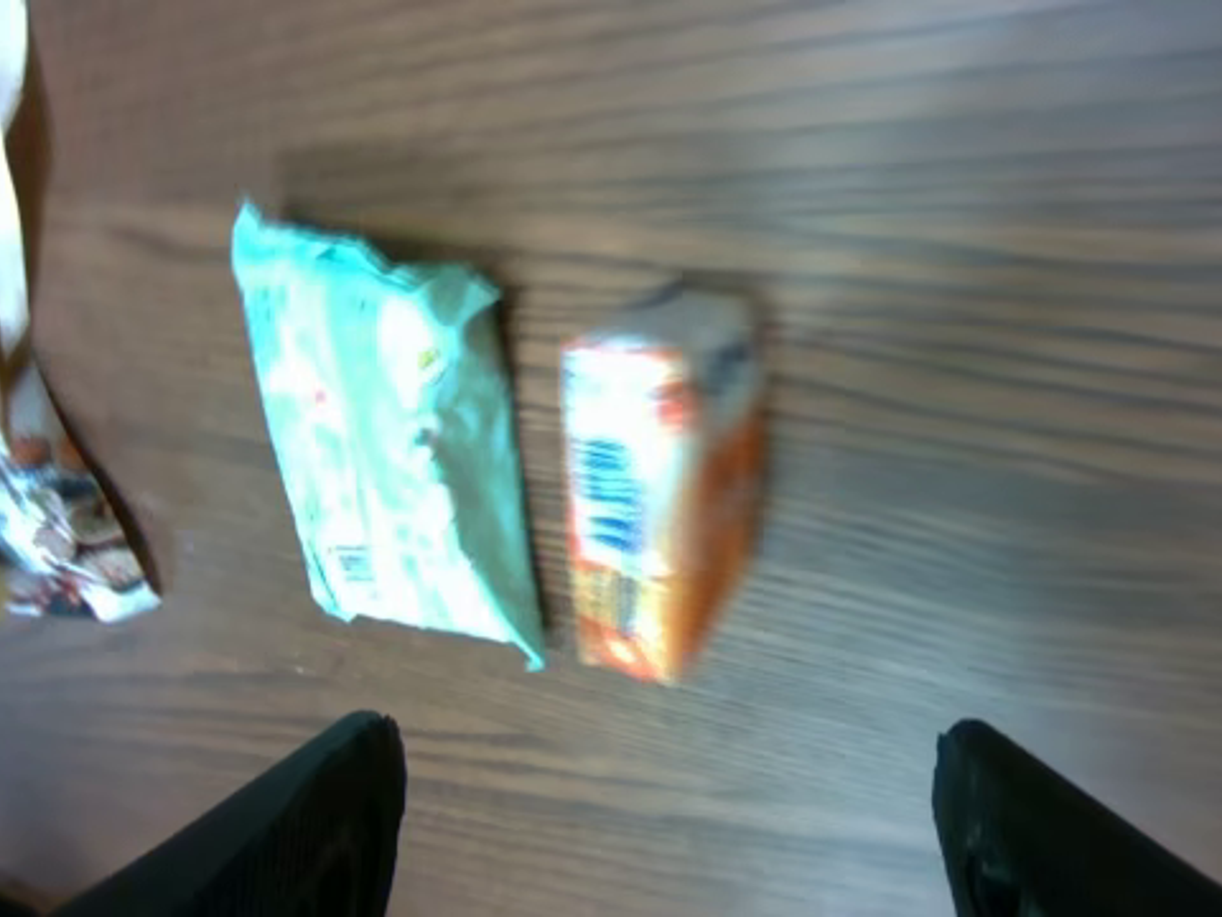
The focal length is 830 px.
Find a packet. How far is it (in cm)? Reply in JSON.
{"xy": [380, 368], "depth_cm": 19.5}
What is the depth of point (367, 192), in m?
0.219
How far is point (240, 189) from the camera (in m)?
0.234
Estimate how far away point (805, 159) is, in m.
0.179
